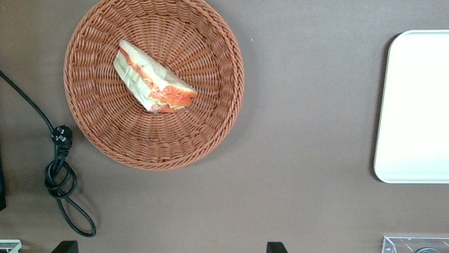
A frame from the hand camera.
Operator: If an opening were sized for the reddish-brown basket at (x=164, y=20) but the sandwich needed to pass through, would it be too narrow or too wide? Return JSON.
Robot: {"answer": "too wide"}
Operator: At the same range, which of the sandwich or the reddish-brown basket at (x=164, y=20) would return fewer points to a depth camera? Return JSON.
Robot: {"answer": "the sandwich"}
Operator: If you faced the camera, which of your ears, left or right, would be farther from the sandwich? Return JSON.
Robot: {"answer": "left"}
